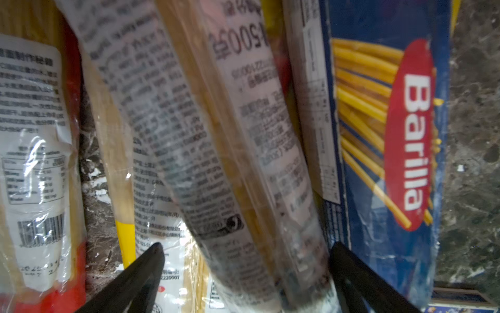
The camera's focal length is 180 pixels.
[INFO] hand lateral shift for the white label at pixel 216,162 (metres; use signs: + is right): -0.01
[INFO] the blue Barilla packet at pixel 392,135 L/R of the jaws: right
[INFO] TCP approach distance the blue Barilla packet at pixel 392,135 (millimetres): 8
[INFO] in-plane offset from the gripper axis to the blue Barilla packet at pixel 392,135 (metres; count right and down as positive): [0.06, -0.06]
